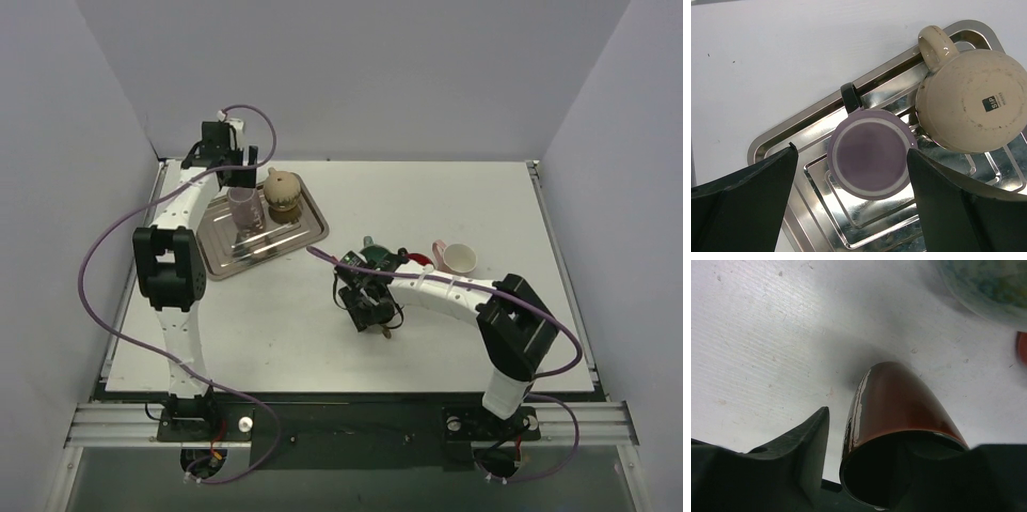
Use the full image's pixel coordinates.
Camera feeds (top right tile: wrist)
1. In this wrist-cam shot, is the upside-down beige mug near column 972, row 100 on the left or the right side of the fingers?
Right
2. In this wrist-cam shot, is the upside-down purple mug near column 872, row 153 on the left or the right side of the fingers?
Right
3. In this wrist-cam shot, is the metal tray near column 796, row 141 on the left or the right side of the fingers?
Left
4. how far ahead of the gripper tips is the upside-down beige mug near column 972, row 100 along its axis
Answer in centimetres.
About 4.2 centimetres
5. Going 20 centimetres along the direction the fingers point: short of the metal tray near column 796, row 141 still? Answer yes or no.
No
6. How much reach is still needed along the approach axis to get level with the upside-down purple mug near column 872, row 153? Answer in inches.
About 0.6 inches
